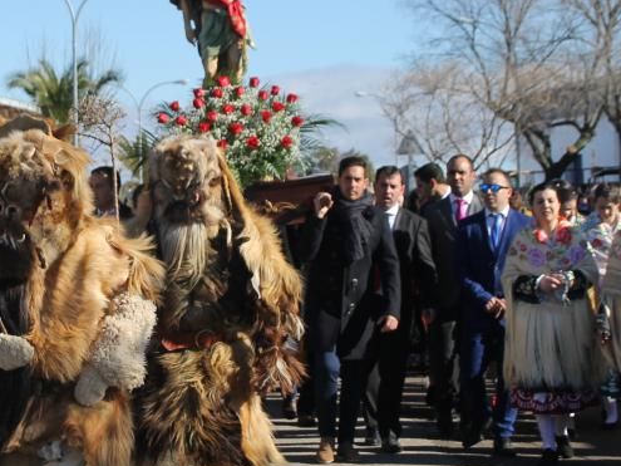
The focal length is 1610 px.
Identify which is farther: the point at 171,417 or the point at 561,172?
the point at 561,172

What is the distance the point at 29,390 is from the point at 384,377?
5.82 metres

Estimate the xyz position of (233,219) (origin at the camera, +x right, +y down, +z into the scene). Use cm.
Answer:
(-38, -7, 799)

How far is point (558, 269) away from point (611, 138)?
5593 centimetres

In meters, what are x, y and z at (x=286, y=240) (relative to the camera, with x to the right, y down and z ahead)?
(-0.18, 0.06, 12.20)

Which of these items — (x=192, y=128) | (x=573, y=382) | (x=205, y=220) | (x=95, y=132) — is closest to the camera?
(x=205, y=220)

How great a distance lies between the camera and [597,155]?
65.8m

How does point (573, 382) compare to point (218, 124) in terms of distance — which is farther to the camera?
point (218, 124)

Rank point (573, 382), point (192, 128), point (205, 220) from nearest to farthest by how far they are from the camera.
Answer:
point (205, 220) → point (573, 382) → point (192, 128)

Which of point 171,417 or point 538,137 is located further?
point 538,137

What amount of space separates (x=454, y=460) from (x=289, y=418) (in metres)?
3.11

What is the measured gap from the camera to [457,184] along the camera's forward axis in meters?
13.6

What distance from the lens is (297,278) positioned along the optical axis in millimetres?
8157

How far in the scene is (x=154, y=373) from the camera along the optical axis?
779cm

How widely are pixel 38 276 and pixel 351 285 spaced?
17.8ft

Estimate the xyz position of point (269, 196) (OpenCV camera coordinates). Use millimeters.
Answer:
(-355, -311, 13776)

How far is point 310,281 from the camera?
11.9 meters

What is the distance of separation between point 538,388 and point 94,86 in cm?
3254

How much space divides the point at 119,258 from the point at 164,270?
0.64 m

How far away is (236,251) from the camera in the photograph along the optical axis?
7887mm

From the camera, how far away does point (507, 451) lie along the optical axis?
12.0 meters

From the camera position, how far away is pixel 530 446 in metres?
12.5

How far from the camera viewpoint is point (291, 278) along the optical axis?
8.05 m
